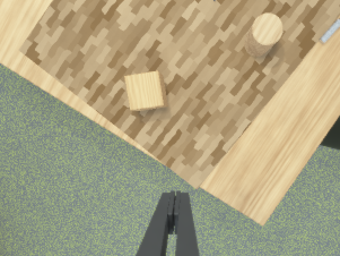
Input: From the tips of the fingers, how far is it to the cylinder at (263, 34)?
Output: 281 millimeters
Input: How far does the hand need to go straight ahead to be even with the block at (146, 91)?
Output: 246 millimeters
Input: What's the lateral misalignment of the block at (146, 91) relative to the jaws?
Output: left by 60 millimeters
